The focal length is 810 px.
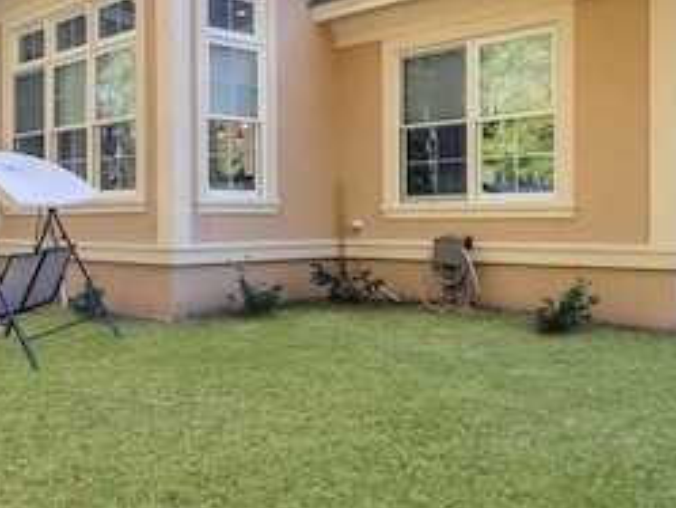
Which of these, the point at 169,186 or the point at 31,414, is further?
the point at 169,186

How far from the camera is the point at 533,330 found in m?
7.51

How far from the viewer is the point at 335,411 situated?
15.3 ft

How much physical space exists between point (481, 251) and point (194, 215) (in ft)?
9.43

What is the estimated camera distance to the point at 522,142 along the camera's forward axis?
8365 millimetres

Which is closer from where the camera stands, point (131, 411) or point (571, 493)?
point (571, 493)

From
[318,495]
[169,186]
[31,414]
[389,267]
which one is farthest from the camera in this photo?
[389,267]

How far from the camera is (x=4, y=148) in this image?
9649 mm

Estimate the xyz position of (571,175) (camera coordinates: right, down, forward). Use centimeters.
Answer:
(203, -74, 804)

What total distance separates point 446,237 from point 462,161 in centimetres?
80

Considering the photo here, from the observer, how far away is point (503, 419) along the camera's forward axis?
4647 millimetres

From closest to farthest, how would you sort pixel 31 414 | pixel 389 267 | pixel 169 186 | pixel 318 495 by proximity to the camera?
pixel 318 495, pixel 31 414, pixel 169 186, pixel 389 267

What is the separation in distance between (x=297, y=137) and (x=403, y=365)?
12.8 feet

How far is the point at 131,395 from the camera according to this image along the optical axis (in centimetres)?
490

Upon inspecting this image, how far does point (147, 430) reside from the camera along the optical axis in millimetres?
4179

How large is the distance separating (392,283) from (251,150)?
6.96 ft

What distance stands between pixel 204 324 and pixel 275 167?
208 centimetres

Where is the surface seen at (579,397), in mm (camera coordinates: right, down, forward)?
(1346, 833, 5207)

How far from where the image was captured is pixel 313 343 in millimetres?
6653

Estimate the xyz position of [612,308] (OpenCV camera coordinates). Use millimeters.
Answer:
(2306, 461, 7868)

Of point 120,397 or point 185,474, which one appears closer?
point 185,474

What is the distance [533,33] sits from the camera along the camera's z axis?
8239 millimetres

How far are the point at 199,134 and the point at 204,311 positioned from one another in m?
1.79
